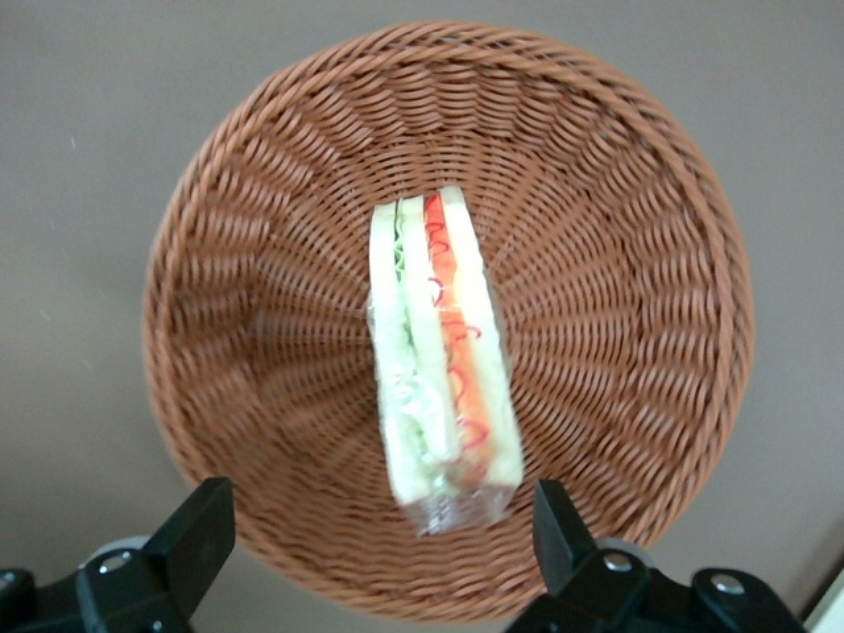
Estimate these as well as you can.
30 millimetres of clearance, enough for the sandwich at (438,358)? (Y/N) N
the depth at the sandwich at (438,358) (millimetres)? 197 millimetres
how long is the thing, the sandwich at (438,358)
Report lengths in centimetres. 14.9 centimetres
